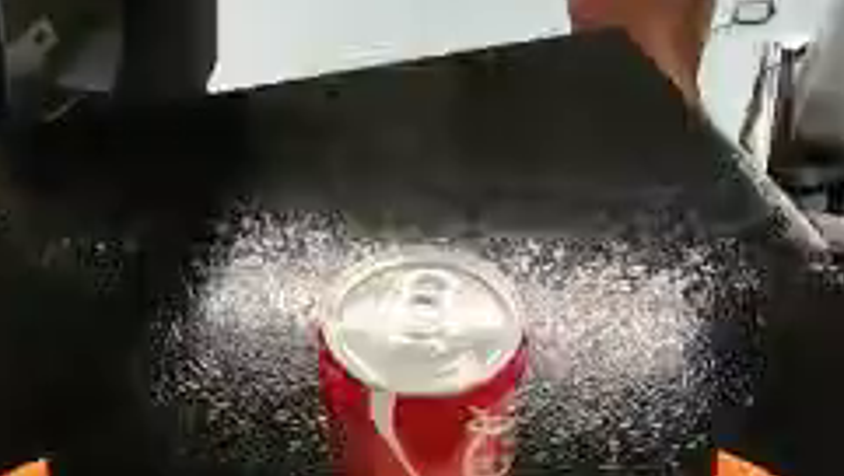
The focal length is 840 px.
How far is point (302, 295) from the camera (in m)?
0.376
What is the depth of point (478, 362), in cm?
21.3
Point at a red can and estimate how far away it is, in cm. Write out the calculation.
Pixel: (425, 425)
Opposite edges: (330, 425), (515, 411)
Size in the image = √((515 − 330)² + (425 − 411)²) = 186 px
True size ≈ 5.0 cm
Distance from the camera = focal length × true size ÷ size in the image = 840 × 5.0 ÷ 186 = 22.6 cm
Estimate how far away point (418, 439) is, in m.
0.217
